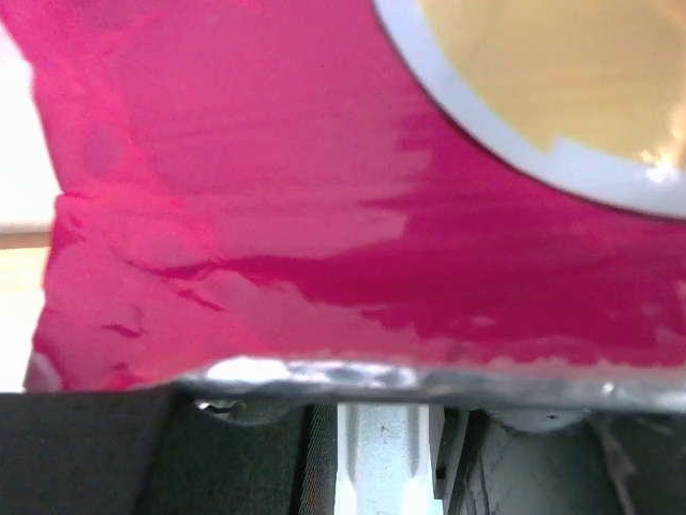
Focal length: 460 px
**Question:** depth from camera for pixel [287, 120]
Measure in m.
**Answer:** Approximately 0.147 m

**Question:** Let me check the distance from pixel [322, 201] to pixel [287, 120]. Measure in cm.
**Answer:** Approximately 2.9 cm

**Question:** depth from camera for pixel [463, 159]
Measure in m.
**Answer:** Approximately 0.143 m

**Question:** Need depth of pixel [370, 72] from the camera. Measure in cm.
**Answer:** Approximately 14.3 cm

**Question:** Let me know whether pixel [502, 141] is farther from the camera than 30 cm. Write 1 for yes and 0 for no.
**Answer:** 0

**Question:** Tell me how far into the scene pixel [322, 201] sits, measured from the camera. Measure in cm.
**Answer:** Approximately 14.0 cm

